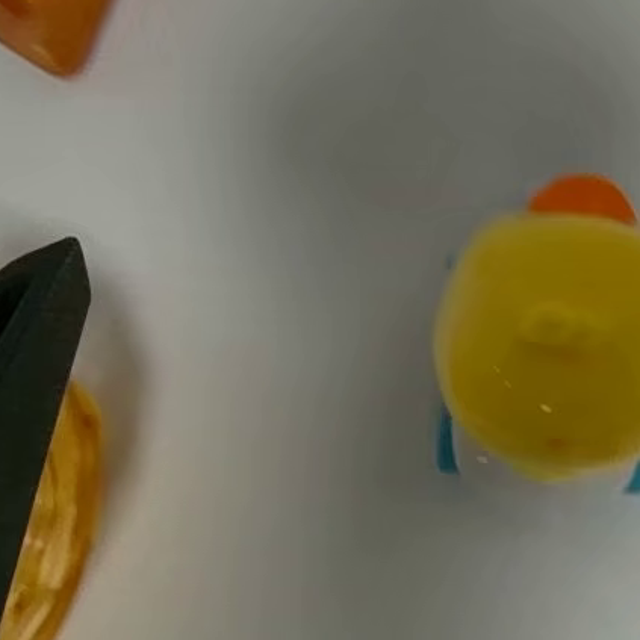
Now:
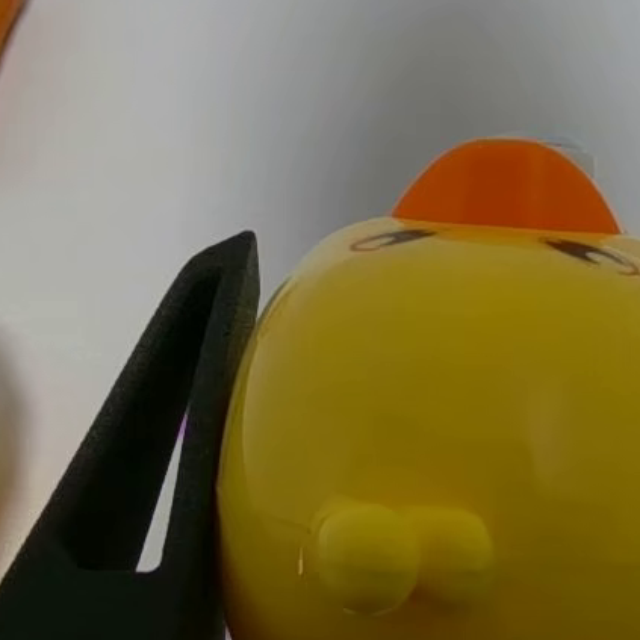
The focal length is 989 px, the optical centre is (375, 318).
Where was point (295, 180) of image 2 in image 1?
[483, 132]
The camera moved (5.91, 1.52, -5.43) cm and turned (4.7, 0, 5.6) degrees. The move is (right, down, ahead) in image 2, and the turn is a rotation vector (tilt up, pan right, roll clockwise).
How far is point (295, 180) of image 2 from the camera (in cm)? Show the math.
Same point in image 1: (483, 132)
Lens distortion: small
With the camera's turn undone = (483, 132) rotated by (-4.7, 0, -5.6) degrees = (467, 205)
Parallax in x = 467 - 295 = 172 px
Pixels from centre = 467 - 375 = 92 px
Depth = (focal length * move right - pixels from centre * move ahead) / parallax = (989 * 5.91 - 92 * (-5.43)) / 172 = (5844.99 - (-499.56)) / 172 = 6344.55 / 172 = 36.9 cm
